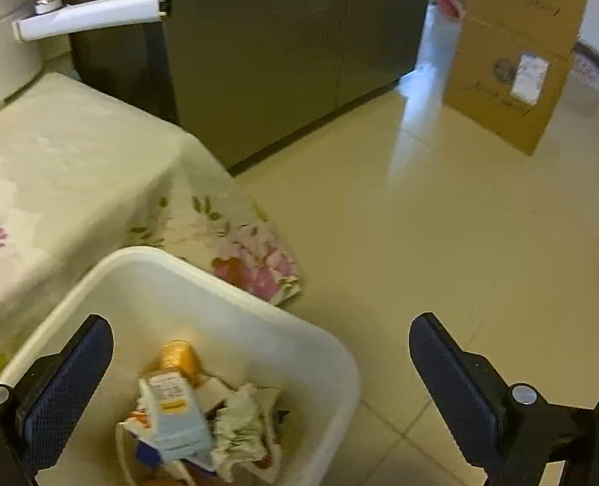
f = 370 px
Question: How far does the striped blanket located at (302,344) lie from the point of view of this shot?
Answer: This photo doesn't show any striped blanket.

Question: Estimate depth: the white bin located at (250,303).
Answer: Roughly 10.3 inches from the viewpoint.

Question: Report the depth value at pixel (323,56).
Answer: It's 26.5 inches away.

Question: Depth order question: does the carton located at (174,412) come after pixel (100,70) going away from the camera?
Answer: No.

